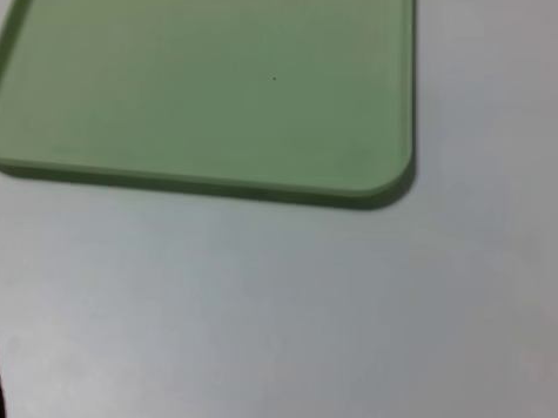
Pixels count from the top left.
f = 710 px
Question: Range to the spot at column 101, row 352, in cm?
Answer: Close to 36.2 centimetres.

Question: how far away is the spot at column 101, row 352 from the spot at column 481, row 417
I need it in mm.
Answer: approx 189 millimetres

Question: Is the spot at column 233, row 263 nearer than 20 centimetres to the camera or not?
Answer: no

